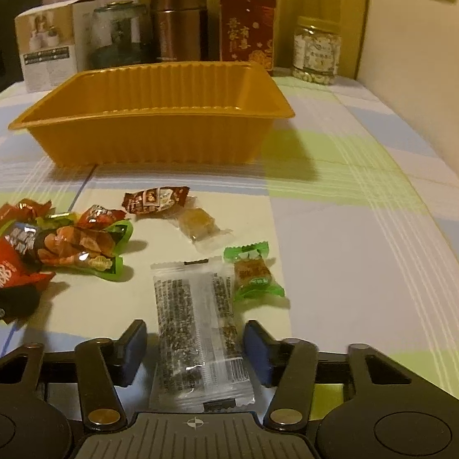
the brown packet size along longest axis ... 5.0 centimetres
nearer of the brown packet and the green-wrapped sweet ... The green-wrapped sweet
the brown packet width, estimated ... 2.2 centimetres
